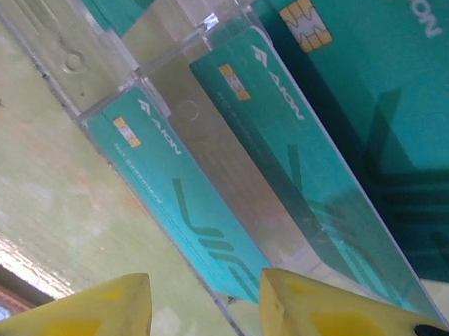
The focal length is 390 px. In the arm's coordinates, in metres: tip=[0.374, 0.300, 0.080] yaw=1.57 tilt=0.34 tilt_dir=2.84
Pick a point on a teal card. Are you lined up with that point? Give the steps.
Teal card: pixel (175, 196)
Going straight down, the gripper lands at: (192, 231)
Gap right in the image ≈ -0.005 m
Gap up in the image ≈ 0.013 m
Image right, in the arm's axes = (cos(yaw), sin(yaw)) = (cos(1.57), sin(1.57)) = (0.001, 1.000)
Image up, in the arm's axes = (-sin(yaw), cos(yaw)) = (-1.000, 0.001)
Move = gap right × image right + gap up × image up = -0.005 × (0.001, 1.000) + 0.013 × (-1.000, 0.001) = (-0.013, -0.005) m
Goal = tip + move = (0.374, 0.300) + (-0.013, -0.005) = (0.361, 0.295) m
Length of the move = √((-0.013)² + (-0.005)²) = 0.014 m
Lined up (within 0.02 m)? 0.014 < 0.02, so yes
